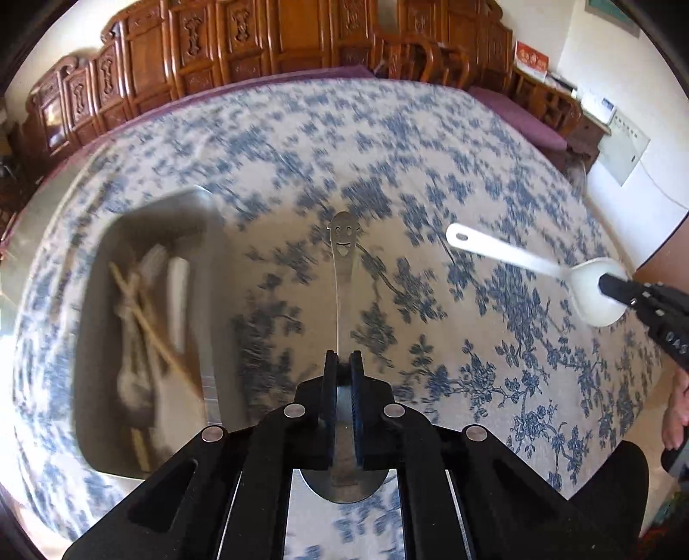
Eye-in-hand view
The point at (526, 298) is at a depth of 20.6 centimetres.
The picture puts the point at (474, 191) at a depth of 27.5 centimetres.
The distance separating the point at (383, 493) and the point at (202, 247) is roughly 24.2 centimetres.
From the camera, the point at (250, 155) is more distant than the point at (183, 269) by 9.9 centimetres.
